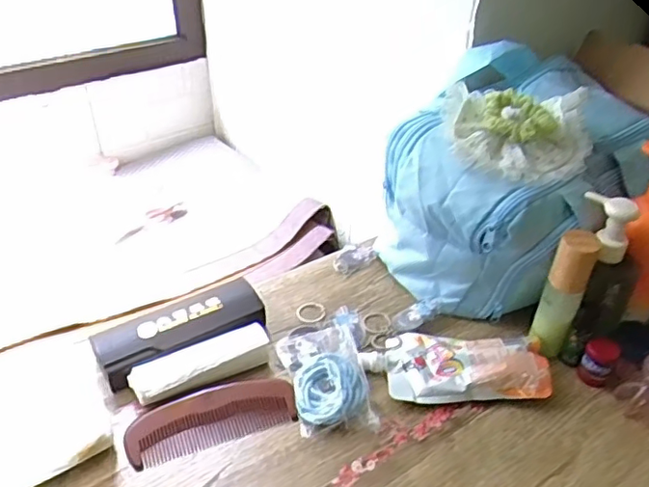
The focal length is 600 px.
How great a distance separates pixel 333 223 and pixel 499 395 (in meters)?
0.579

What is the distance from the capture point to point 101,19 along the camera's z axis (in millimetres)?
1198

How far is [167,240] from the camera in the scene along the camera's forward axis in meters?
1.046

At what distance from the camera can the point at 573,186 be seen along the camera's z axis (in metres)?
0.543

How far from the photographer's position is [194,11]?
1.229 metres

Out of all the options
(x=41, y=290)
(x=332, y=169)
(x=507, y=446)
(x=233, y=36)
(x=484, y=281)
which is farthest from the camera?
(x=233, y=36)

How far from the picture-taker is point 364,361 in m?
0.567

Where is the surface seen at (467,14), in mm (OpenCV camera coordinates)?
(160, -256, 673)

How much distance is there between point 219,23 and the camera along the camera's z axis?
47.62 inches

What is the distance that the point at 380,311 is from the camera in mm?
646

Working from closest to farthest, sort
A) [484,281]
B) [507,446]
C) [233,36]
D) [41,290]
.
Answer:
1. [507,446]
2. [484,281]
3. [41,290]
4. [233,36]

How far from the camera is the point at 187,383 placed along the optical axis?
21.08 inches

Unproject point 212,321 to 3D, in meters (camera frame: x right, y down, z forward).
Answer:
(-0.109, 0.076, 0.589)

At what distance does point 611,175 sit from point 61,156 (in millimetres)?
984

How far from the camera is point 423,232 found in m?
0.599

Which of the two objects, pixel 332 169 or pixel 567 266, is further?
pixel 332 169

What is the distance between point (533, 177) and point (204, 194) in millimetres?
757

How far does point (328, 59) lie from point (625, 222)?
0.615 meters

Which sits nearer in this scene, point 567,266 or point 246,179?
point 567,266

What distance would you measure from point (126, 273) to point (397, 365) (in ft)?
1.843

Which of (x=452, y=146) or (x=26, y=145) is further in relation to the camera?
(x=26, y=145)

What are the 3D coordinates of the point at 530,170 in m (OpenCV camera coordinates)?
(0.189, -0.067, 0.548)

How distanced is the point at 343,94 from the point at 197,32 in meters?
0.433
